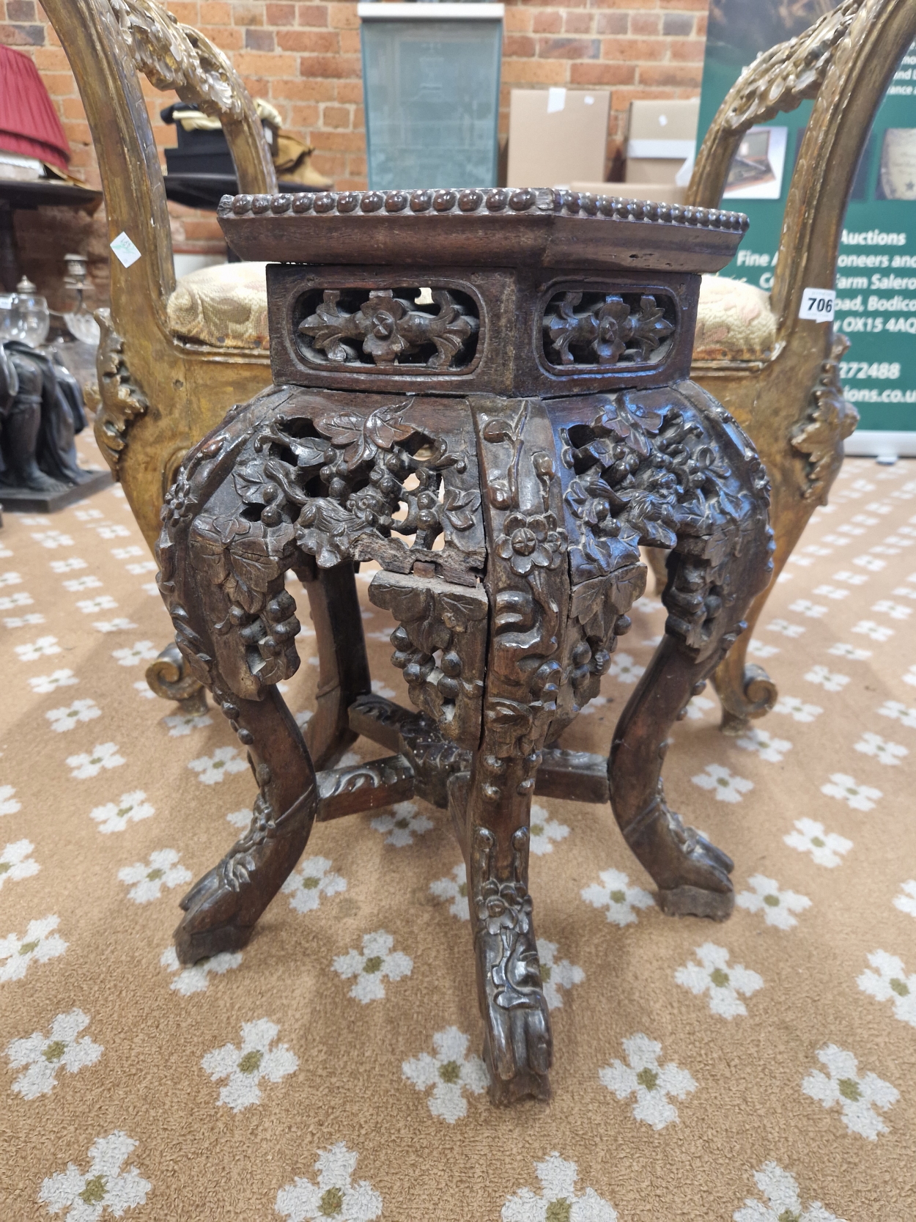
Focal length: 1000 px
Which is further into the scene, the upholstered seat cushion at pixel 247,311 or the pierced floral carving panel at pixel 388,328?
the upholstered seat cushion
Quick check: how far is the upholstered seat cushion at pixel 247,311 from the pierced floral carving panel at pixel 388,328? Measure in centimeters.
34.7 centimeters
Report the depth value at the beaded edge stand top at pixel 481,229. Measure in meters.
0.528 meters
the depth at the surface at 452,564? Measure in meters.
0.550 meters
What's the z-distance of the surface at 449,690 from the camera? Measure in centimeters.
57.0 centimeters
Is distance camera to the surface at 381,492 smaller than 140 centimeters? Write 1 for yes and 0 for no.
1
